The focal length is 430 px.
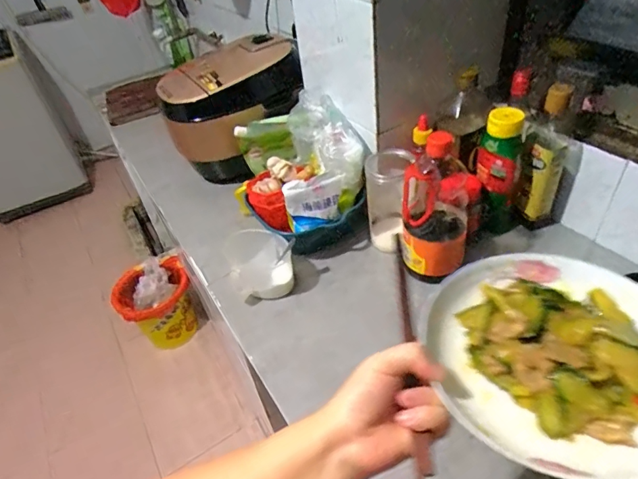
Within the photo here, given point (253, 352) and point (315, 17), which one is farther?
point (315, 17)

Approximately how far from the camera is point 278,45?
93.6 cm

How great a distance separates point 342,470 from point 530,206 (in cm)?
60.3

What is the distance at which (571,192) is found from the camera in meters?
0.73

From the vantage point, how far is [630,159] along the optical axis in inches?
25.75

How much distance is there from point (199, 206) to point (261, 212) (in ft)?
0.75

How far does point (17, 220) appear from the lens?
82.15 inches

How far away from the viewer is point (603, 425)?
11.82 inches

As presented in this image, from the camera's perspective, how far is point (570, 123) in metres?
0.70

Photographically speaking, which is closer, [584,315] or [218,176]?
[584,315]

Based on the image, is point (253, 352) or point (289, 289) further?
point (289, 289)

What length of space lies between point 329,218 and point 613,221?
45.7 cm

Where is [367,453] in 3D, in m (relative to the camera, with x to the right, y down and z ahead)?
(0.035, 0.154, 0.312)

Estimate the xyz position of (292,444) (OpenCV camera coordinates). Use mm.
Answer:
(-20, 154, 325)

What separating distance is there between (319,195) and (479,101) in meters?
0.30

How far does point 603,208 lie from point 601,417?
1.645ft

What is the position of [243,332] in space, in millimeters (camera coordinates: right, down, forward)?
(-124, 153, 710)

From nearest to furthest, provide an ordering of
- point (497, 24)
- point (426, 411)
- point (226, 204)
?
1. point (426, 411)
2. point (497, 24)
3. point (226, 204)

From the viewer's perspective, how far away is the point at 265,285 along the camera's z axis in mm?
728

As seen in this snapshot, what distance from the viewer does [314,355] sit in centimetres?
66.3

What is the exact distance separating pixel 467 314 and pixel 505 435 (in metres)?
0.10

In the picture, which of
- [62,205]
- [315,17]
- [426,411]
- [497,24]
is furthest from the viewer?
[62,205]

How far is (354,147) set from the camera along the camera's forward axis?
2.361 feet
